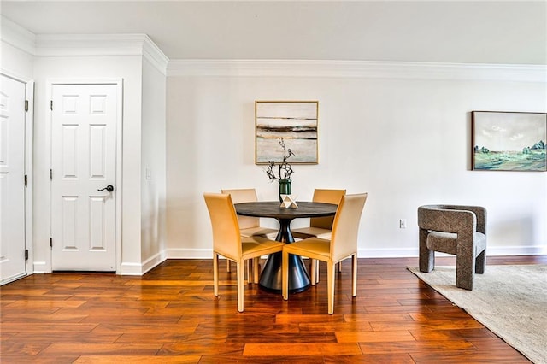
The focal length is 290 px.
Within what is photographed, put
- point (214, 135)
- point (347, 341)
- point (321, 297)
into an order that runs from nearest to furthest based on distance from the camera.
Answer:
1. point (347, 341)
2. point (321, 297)
3. point (214, 135)

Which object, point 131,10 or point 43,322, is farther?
point 131,10

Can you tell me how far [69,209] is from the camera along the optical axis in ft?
9.88

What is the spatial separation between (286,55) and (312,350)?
3035 mm

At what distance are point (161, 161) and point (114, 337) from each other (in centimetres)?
215

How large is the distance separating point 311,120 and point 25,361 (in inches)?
129

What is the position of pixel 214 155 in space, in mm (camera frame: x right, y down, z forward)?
(-753, -341, 3660)

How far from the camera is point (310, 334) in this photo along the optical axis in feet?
6.10

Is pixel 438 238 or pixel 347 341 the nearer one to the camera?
pixel 347 341

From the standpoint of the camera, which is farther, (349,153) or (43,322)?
(349,153)

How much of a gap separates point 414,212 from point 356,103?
62.5 inches

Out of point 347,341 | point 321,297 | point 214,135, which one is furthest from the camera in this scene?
point 214,135

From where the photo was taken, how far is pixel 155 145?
3387 mm

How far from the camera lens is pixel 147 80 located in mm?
3154

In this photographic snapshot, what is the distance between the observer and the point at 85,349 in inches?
66.9

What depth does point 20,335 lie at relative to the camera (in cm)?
184

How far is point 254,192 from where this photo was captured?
3.36 meters

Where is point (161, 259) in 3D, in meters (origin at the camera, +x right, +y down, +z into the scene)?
(-1.36, 0.94, 3.52)

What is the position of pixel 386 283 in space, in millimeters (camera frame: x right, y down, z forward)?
(1087, 972, 2770)

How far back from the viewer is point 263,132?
363 cm

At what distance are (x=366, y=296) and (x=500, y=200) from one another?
262 centimetres

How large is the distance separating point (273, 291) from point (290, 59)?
2676mm

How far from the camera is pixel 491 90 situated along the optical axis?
3746mm
